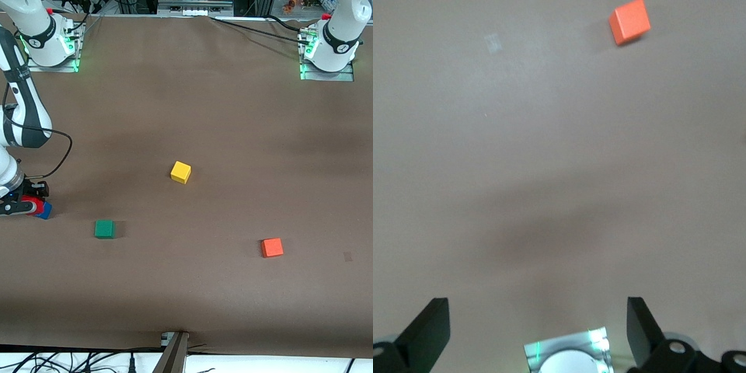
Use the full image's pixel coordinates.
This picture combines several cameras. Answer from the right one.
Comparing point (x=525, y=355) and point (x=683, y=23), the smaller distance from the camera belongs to point (x=683, y=23).
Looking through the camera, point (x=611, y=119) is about 58.8cm away.
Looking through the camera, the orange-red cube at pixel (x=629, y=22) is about 50.8cm away.
